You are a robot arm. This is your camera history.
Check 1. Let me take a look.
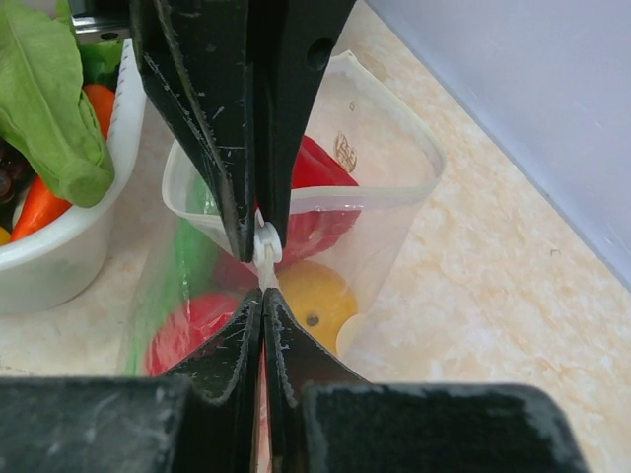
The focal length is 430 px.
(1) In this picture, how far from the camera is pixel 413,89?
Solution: 23.9 inches.
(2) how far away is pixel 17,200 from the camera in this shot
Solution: 12.2 inches.
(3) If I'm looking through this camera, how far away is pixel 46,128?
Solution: 8.3 inches.
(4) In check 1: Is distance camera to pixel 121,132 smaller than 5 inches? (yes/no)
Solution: No.
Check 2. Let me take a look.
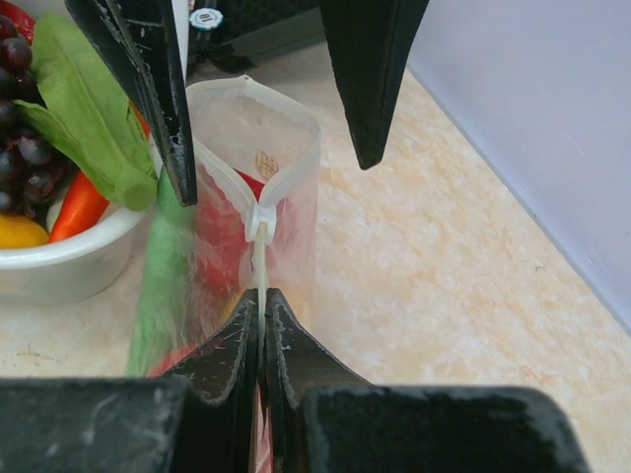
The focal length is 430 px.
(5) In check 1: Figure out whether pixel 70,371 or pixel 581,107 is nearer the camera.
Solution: Pixel 70,371.
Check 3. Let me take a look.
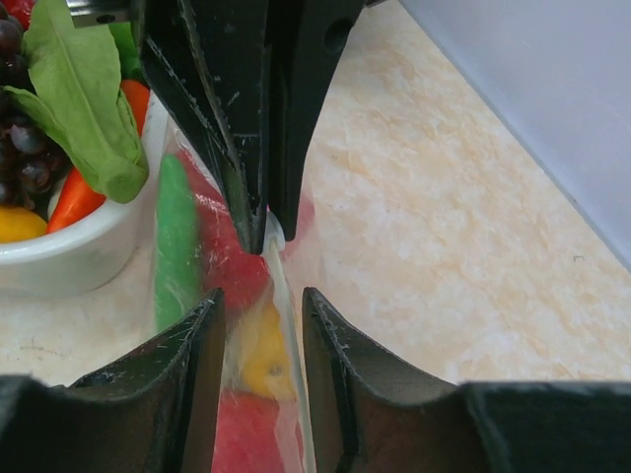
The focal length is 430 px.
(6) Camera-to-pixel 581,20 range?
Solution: 20.5 inches.
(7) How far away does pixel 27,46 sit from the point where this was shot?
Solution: 11.6 inches.
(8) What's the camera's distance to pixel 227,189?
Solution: 5.9 inches.
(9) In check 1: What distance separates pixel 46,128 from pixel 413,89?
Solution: 19.9 inches.
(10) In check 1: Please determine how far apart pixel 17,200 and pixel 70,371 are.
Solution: 5.5 inches.
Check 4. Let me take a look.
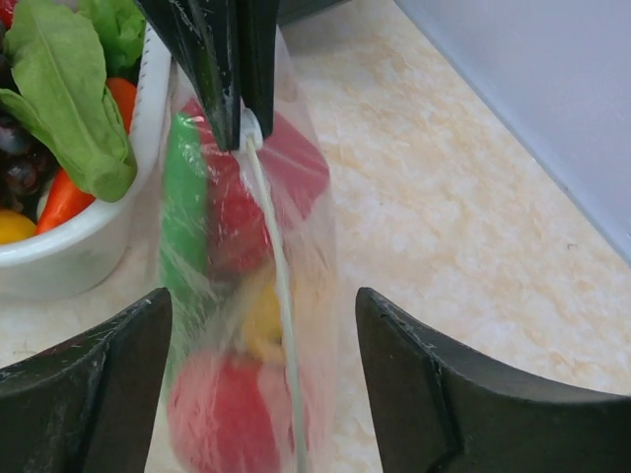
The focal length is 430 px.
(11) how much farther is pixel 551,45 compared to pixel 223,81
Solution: 16.6 inches.
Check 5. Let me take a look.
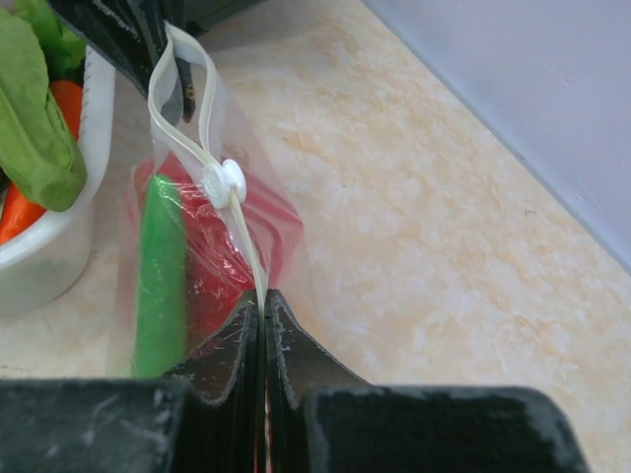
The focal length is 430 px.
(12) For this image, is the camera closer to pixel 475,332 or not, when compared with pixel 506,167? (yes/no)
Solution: Yes.
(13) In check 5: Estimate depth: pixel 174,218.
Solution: 6.6 inches.
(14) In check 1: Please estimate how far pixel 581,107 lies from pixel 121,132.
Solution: 20.9 inches.
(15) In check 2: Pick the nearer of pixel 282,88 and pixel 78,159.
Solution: Pixel 78,159.
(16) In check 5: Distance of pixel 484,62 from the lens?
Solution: 23.5 inches.
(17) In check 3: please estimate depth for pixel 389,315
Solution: 16.8 inches.
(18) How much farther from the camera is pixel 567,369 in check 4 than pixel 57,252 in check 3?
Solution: 9.1 inches.
